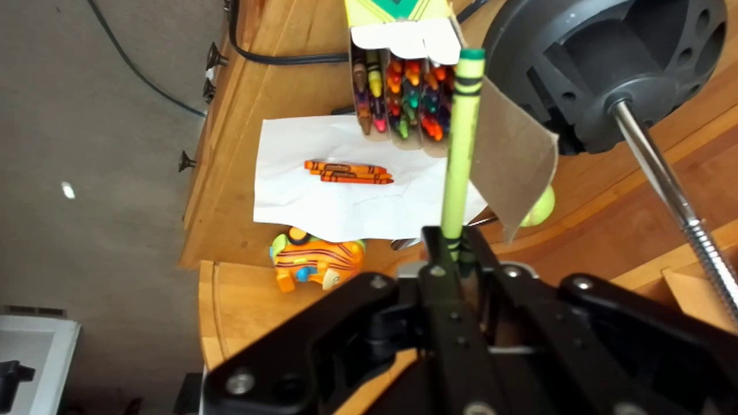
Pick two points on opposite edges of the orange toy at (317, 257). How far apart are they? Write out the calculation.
Actual size: about 11.5 cm
Edges: (273, 260), (363, 255)
Size in the image = sqrt((363 - 273)^2 + (260 - 255)^2) = 90 px
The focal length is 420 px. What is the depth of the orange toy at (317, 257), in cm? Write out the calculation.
Depth = focal length * actual size / size in the image = 420 * 11.5 / 90 = 53.7 cm
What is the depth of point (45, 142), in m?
1.363
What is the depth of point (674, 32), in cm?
27.6
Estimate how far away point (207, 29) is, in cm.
111.5
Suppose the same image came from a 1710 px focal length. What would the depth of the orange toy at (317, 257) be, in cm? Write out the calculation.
Depth = focal length * actual size / size in the image = 1710 * 11.5 / 90 = 218.5 cm
